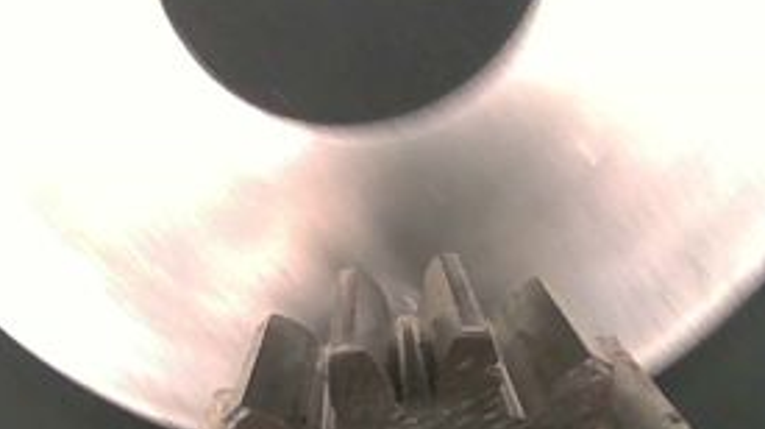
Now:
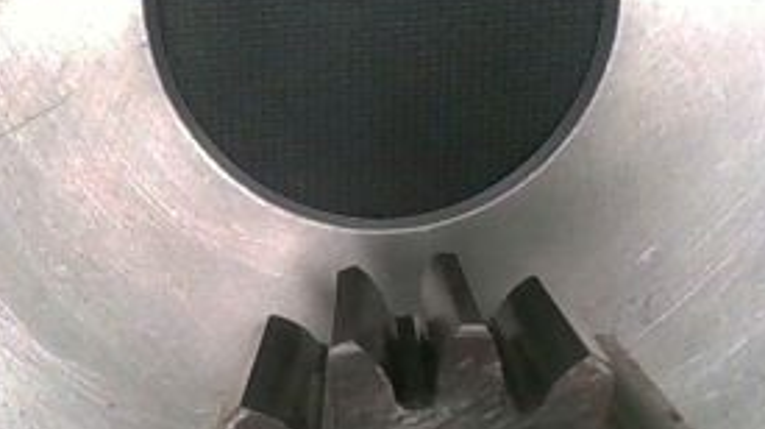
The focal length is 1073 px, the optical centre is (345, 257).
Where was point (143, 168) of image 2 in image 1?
[143, 80]
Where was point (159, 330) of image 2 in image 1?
[157, 226]
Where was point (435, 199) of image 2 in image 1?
[402, 110]
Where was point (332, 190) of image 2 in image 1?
[311, 104]
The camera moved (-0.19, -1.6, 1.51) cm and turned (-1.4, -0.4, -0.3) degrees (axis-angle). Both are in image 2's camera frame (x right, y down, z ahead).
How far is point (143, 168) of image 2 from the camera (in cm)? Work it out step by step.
Same point in image 1: (143, 80)
Lens distortion: small
Corrected for the turn = (143, 80) rotated by (1.4, 0.4, 0.3) degrees = (151, 52)
Disparity in y = 52 − 168 = -116 px
Pixels from centre = 52 − 257 = -205 px
Depth = (focal length × move down − pixels from centre × move ahead) / disparity = (1073 × (-1.6) − (-205) × 1.51) / (-116) = (-1716.8 − (-309.55)) / (-116) = -1407.25 / (-116) = 12.1 cm
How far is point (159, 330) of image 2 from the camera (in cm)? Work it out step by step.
Same point in image 1: (157, 226)
Lens distortion: small
Corrected for the turn = (157, 226) rotated by (1.4, 0.4, 0.3) degrees = (165, 199)
Disparity in y = 199 − 330 = -131 px
Pixels from centre = 199 − 257 = -58 px
Depth = (focal length × move down − pixels from centre × move ahead) / disparity = (1073 × (-1.6) − (-58) × 1.51) / (-131) = (-1716.8 − (-87.58)) / (-131) = -1629.22 / (-131) = 12.4 cm
